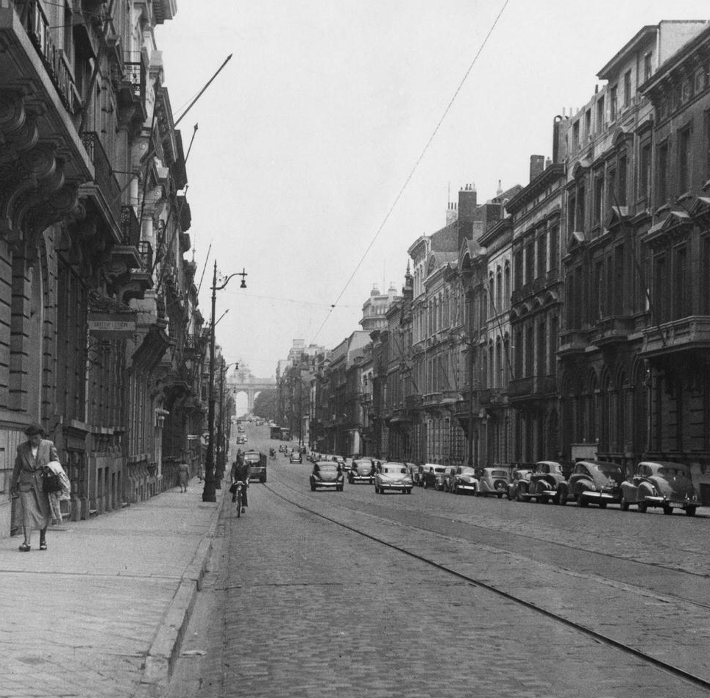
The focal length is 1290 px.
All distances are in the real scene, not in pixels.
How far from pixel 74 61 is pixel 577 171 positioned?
3749 cm

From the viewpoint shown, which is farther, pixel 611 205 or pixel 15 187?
pixel 611 205

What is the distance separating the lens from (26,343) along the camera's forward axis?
21098 mm

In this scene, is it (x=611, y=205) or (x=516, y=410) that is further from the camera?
(x=516, y=410)

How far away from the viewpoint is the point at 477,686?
25.9 ft

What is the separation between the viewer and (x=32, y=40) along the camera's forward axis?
17750mm

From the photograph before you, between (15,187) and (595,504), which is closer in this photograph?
(15,187)

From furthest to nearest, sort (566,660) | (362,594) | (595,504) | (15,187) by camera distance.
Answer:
1. (595,504)
2. (15,187)
3. (362,594)
4. (566,660)

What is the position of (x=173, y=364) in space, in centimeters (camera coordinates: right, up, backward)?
(-809, -69, -5739)

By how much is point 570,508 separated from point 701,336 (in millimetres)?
7256

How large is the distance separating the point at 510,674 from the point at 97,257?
2283 cm

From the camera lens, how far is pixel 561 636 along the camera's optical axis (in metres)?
10.2

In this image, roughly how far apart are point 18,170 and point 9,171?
15cm

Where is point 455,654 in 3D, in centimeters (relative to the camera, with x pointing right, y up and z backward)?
(72, -219, -921)

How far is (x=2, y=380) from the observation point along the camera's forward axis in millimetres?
19353

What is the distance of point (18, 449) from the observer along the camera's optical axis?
1701 centimetres

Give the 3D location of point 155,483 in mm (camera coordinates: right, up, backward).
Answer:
(-7555, -5099, -48632)

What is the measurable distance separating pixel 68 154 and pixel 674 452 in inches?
1289

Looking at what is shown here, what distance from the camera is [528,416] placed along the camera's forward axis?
6830 cm

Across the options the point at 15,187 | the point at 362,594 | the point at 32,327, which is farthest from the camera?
the point at 32,327

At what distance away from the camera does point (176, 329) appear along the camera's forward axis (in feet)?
200

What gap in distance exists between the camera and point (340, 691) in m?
7.76

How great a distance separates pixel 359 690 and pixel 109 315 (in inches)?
856
